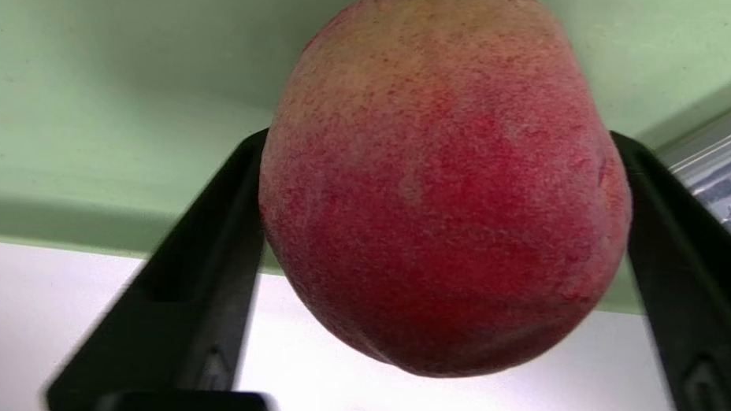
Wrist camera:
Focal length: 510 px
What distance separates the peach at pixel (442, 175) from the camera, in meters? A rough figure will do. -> 0.07m
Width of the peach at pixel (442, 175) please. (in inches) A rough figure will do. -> 2in
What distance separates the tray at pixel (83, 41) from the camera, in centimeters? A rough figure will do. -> 13cm
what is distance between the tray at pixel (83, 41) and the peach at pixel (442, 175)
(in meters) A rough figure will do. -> 0.10m
